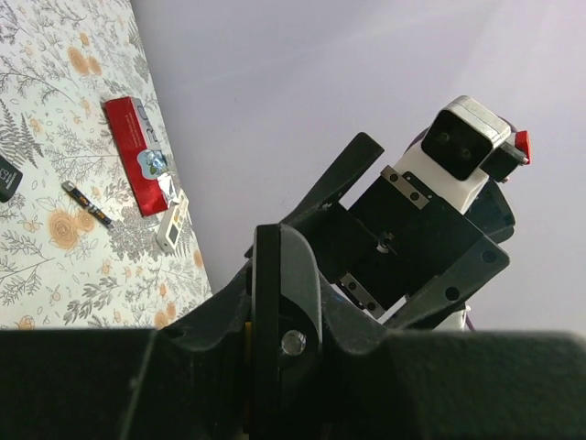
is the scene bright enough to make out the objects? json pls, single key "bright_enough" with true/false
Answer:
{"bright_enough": true}
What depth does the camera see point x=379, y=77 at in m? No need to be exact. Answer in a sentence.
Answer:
The depth is 0.74 m.
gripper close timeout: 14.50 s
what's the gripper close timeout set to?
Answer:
The gripper close timeout is set to 14.50 s.
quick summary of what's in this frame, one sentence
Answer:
A wrist-view shot past a black gripper shows a floral-patterned surface with a red pack, a thin striped stick and a few other small items on it, and another black and white robot arm or gripper on the right.
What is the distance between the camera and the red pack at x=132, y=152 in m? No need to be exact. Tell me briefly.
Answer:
Maybe 0.56 m.
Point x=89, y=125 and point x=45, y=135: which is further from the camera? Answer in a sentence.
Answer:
Point x=89, y=125, it's more distant.
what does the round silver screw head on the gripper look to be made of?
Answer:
It looks like metal.
